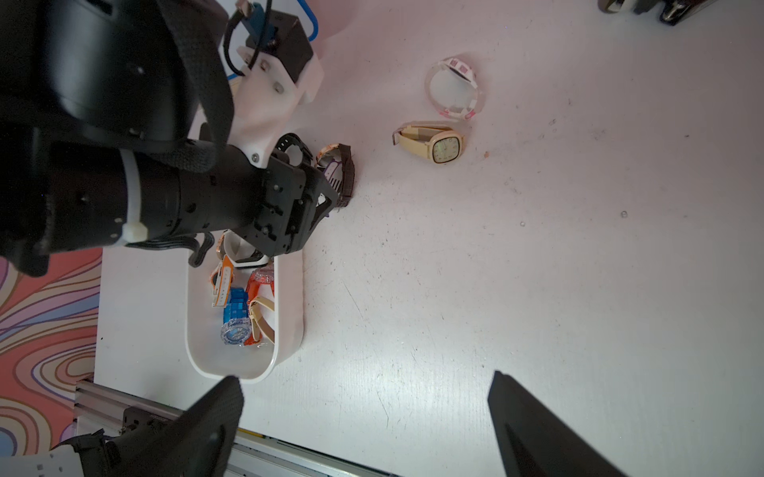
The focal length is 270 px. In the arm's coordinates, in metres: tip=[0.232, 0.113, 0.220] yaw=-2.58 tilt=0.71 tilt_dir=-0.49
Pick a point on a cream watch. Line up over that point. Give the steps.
Cream watch: at (438, 144)
Spot straight below the gripper: (450, 315)
Offset right in the picture ≈ -0.004 m
Offset up in the picture ≈ 0.170 m
Picture right, in the arm's axes = (cos(yaw), sin(yaw)) = (cos(-2.58), sin(-2.58)) = (-0.846, -0.533)
Picture up, in the arm's axes = (-sin(yaw), cos(yaw)) = (0.533, -0.846)
Move = offset right · picture right + offset up · picture up = -0.004 · (-0.846, -0.533) + 0.170 · (0.533, -0.846) = (0.094, -0.142) m
Goal = tip + move = (0.232, 0.113) + (0.094, -0.142) = (0.326, -0.029) m
Length of the move = √(0.094² + (-0.142)²) = 0.170 m
Lined up before moving (within 0.02 m)? 0.170 ≥ 0.02, so no
